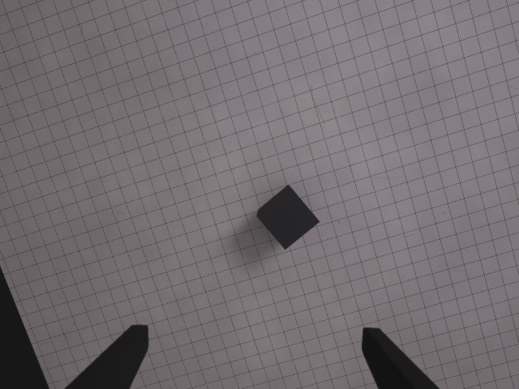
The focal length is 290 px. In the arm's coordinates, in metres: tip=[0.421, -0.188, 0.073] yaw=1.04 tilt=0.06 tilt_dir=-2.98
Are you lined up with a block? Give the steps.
Block: pixel (286, 217)
Where the gripper would land: (262, 249)
Offset right in the picture ≈ 0.016 m
Offset up in the picture ≈ 0.029 m
Picture right, in the arm's axes = (cos(yaw), sin(yaw)) = (cos(1.04), sin(1.04)) = (0.506, 0.862)
Picture up, in the arm's axes = (-sin(yaw), cos(yaw)) = (-0.862, 0.506)
Move = offset right · picture right + offset up · picture up = 0.016 · (0.506, 0.862) + 0.029 · (-0.862, 0.506) = (-0.017, 0.028) m
New position = tip + move = (0.421, -0.188) + (-0.017, 0.028) = (0.404, -0.160) m
Length of the move = √((-0.017)² + 0.028²) = 0.033 m
Lined up (within 0.02 m)? 0.033 ≥ 0.02, so no
